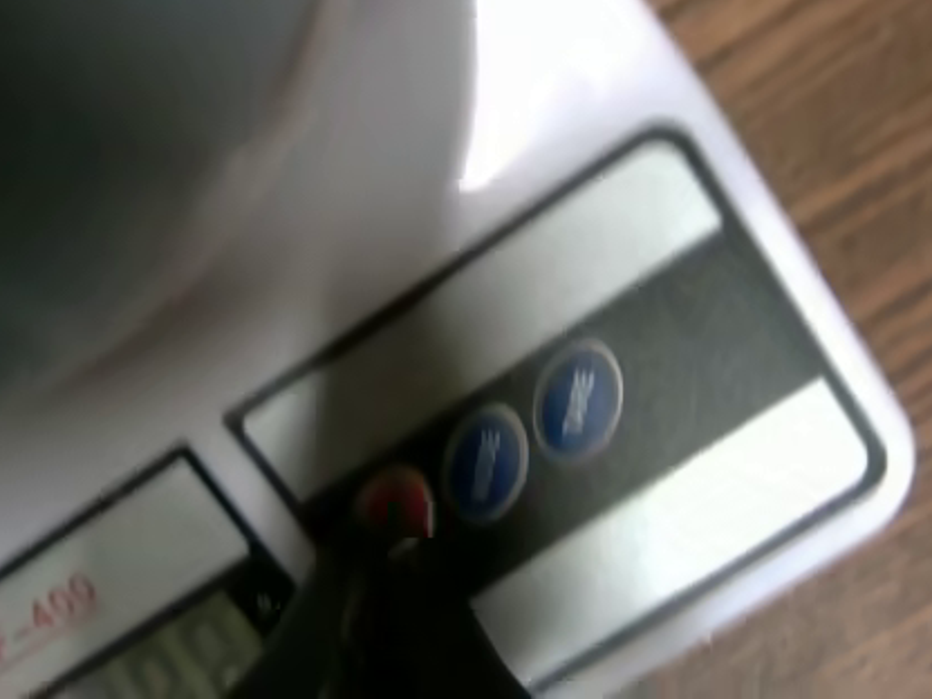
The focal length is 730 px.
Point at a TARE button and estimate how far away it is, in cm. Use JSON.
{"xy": [579, 388], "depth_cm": 9.3}
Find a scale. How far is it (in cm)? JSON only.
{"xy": [509, 305], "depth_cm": 9.2}
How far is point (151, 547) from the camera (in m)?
0.097
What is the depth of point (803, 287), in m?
0.090
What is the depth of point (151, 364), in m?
0.095
